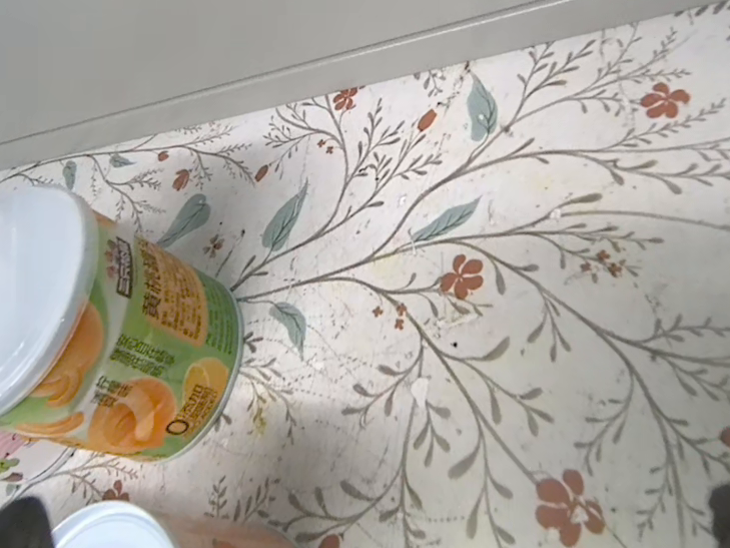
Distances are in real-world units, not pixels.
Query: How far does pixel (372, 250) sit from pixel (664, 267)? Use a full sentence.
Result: The vector from pixel (664, 267) to pixel (372, 250) has a length of 108 mm.
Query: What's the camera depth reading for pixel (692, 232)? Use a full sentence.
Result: Pixel (692, 232) appears at a camera distance of 206 mm.
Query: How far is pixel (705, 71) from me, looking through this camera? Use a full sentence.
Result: Relative to the camera, pixel (705, 71) sits at a depth of 220 mm.
